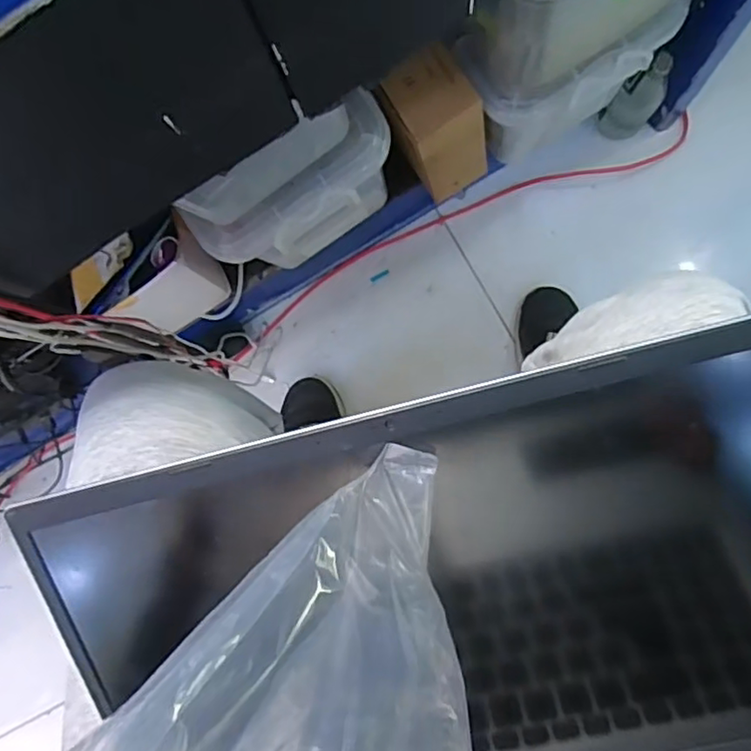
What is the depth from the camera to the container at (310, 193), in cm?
64.5
